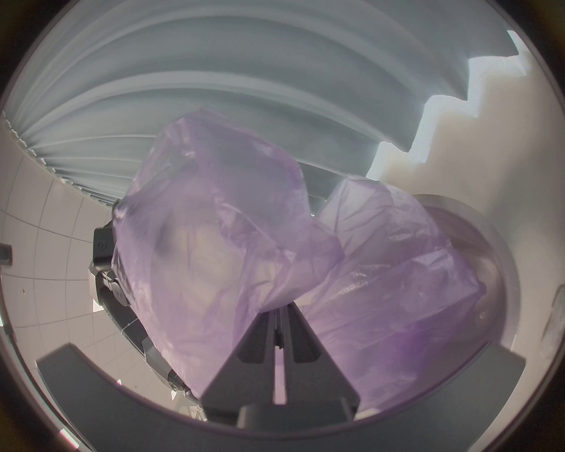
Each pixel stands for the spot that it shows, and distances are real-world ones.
What distance separates point (255, 101) from point (312, 146)? Roughly is fine. Answer in a sentence. -> A straight line from point (255, 101) to point (312, 146) would be 0.20 m long.
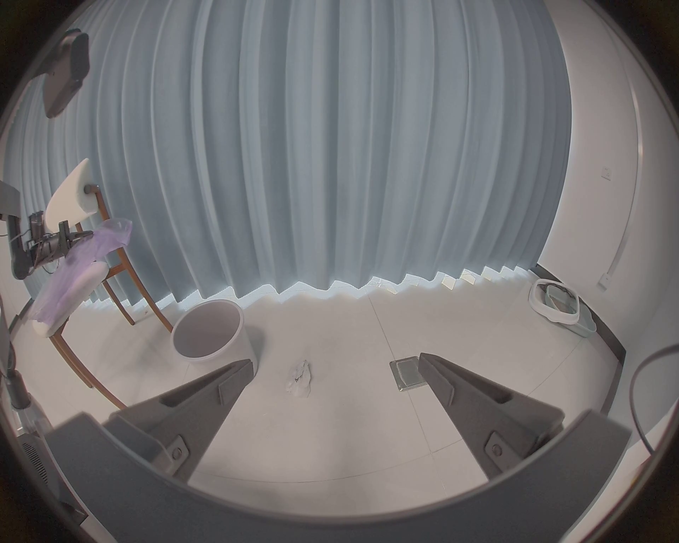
What distance separates point (414, 369) from point (413, 249)? Roughly is fine. Answer in a sentence. -> A straight line from point (414, 369) to point (413, 249) would be 0.54 m long.
